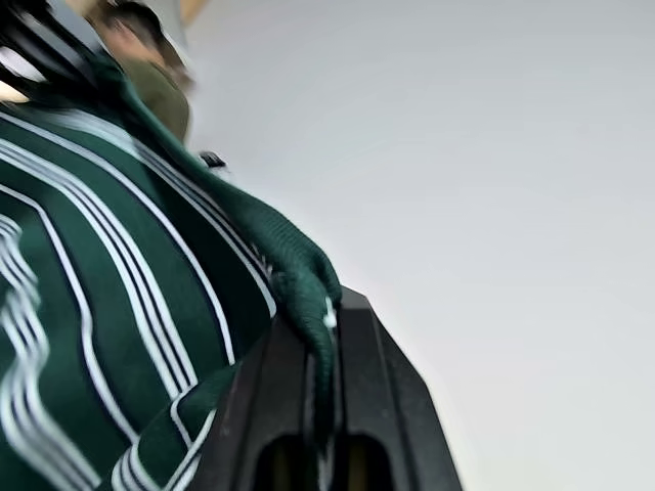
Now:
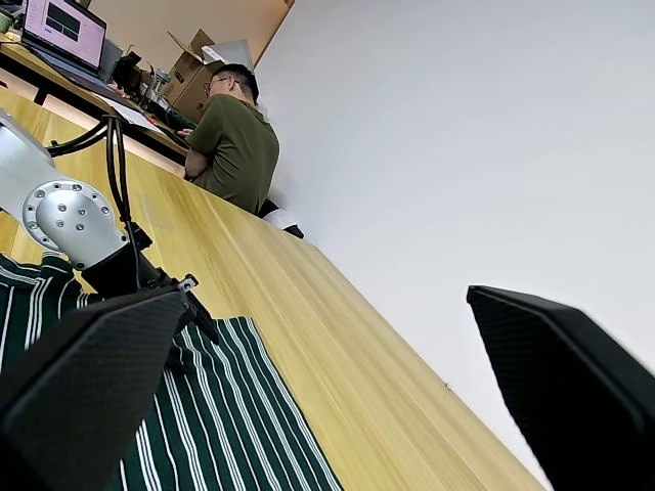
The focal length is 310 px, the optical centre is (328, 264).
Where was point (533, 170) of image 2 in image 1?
[440, 181]
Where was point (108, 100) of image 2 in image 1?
out of view
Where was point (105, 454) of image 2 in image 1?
on the gripper
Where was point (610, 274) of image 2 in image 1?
[490, 290]
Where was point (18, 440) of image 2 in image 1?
on the gripper
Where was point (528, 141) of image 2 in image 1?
[439, 151]
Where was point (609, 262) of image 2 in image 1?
[490, 278]
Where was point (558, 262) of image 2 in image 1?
[449, 273]
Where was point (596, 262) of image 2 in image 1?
[479, 277]
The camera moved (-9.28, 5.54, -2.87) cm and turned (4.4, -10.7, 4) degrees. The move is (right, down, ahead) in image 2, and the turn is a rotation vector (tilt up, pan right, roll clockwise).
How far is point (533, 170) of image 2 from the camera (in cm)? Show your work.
In image 1: (440, 181)
Lens distortion: small
Corrected for the turn = (440, 181) rotated by (-4.4, 10.7, -4) degrees = (502, 190)
Shift in x = 502 - 533 = -31 px
Pixels from centre = 502 - 328 = 174 px
Depth = (focal length * move right - pixels from centre * move ahead) / shift = (310 * (-9.28) - 174 * (-2.87)) / (-31) = (-2876.8 - (-499.38)) / (-31) = -2377.42 / (-31) = 76.7 cm
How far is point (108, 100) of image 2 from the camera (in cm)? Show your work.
In image 1: out of view, so can't triangulate
Depth ~ 106.4 cm
